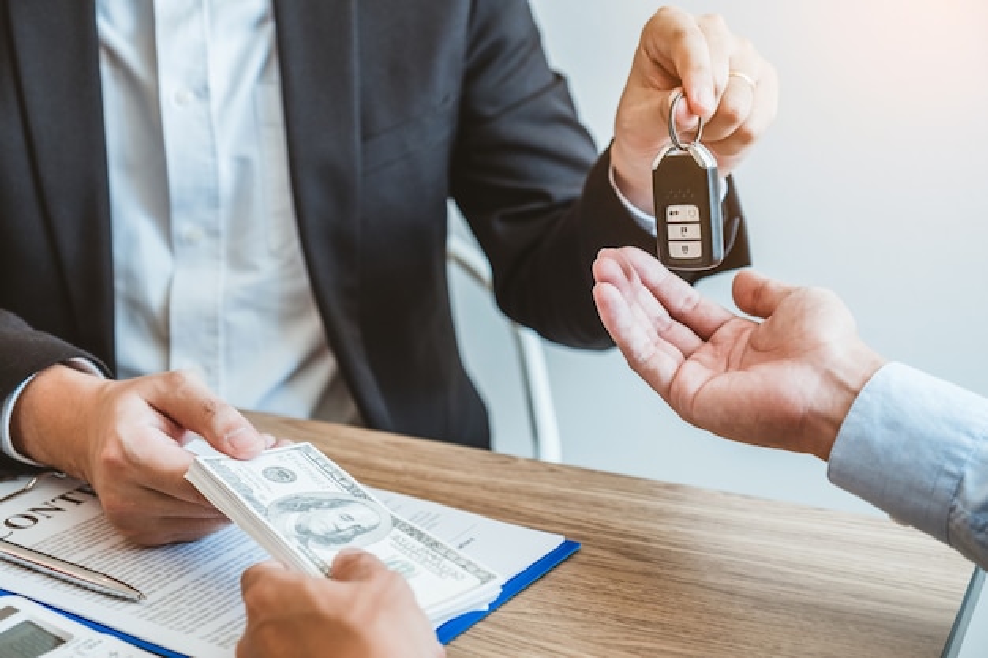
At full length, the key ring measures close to three centimetres.
